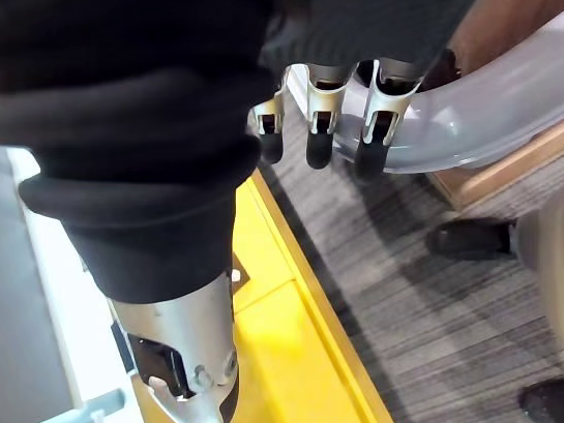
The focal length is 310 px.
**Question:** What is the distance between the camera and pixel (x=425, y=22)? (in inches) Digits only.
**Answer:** 2.8

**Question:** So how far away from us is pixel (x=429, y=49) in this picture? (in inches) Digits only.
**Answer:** 3.2

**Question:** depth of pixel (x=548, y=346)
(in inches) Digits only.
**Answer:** 18.7

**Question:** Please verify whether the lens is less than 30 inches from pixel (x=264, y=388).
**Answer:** yes

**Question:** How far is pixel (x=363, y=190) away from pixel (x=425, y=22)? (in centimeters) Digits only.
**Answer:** 59.1

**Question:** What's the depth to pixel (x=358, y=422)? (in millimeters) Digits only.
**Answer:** 393

